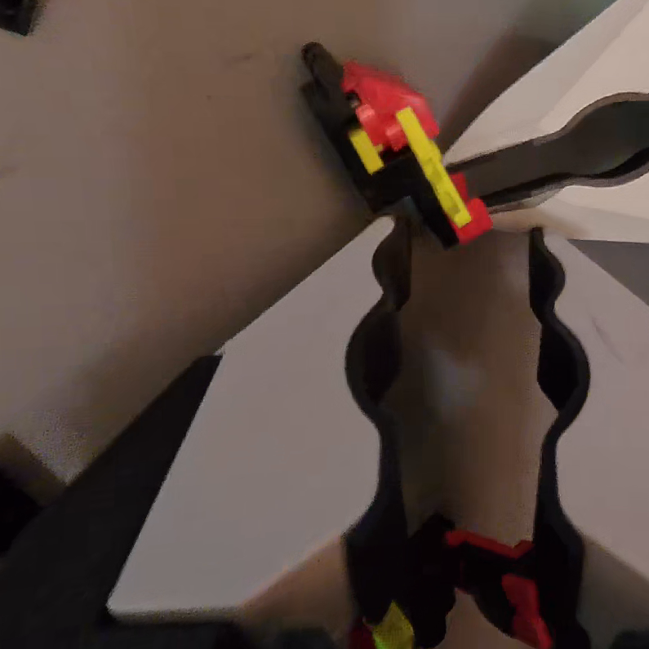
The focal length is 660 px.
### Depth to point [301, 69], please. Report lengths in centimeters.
It's roughly 13.6cm from the lens.

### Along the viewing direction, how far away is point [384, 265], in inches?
Roughly 4.8in.

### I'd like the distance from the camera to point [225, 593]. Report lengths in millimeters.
Around 70mm.

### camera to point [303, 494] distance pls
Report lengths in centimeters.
Estimated at 7.8cm.

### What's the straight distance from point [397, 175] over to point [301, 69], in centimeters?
About 2.9cm.

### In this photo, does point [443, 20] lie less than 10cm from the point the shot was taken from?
No.

